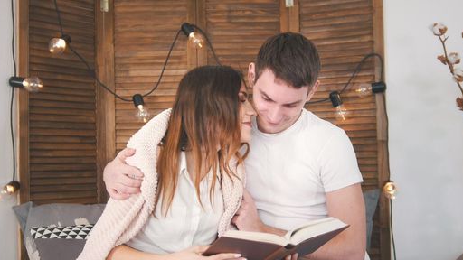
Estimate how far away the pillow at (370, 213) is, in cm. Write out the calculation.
Edge pixels: (368, 190), (368, 249)
Physical size ≈ 29.6 cm
Apparent size = 249 − 190 = 59 px
Focal length ≈ 530 px
Distance from the camera = focal length × physical size ÷ apparent size = 530 × 29.6 ÷ 59 = 265.9 cm
